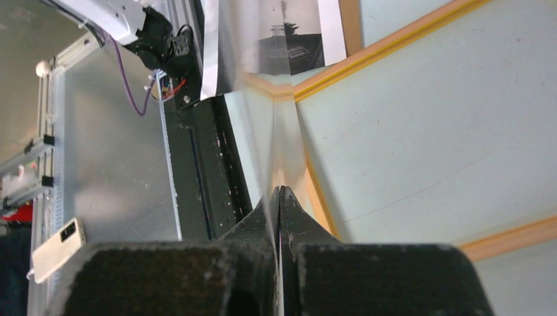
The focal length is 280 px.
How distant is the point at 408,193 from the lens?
15.48 inches

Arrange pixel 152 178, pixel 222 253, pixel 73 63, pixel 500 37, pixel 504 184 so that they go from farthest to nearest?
pixel 73 63 → pixel 152 178 → pixel 500 37 → pixel 504 184 → pixel 222 253

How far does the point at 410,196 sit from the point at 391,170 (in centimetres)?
4.4

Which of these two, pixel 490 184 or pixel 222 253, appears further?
pixel 490 184

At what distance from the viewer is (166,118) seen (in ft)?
2.021

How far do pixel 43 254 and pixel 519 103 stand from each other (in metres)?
0.970

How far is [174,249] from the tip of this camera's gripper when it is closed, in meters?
0.116

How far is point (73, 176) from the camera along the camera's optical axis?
0.702 meters

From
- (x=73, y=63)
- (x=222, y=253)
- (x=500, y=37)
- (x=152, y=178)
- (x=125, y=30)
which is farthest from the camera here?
(x=73, y=63)

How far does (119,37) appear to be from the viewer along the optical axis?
48.1 cm

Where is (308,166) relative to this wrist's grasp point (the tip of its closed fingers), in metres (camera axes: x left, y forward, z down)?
(-0.045, 0.312, -0.006)

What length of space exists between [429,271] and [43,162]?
99.3 centimetres

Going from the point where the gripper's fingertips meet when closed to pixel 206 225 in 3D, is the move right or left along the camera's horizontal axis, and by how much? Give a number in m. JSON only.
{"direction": "left", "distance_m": 0.133}

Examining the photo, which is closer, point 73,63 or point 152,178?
point 152,178

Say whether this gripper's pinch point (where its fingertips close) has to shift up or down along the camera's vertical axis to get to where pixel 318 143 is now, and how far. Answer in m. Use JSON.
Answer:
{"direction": "up", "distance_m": 0.043}

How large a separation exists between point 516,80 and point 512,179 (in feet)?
0.441

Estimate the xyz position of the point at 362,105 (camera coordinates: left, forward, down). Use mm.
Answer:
(-131, 450, -86)

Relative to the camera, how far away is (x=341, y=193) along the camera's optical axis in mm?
430

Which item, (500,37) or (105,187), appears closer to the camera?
(500,37)

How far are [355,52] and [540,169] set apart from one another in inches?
11.83

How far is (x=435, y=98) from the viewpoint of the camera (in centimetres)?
40.9

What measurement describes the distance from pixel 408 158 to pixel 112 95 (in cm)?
70.8

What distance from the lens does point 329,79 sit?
477 mm

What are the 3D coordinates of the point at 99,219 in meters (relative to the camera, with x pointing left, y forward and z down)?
(0.406, 0.627, 0.135)

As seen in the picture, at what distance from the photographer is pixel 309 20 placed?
527 millimetres

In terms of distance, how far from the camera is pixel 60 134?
0.773 metres

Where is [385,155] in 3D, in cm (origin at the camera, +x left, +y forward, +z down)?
(-15.5, 41.8, -0.5)
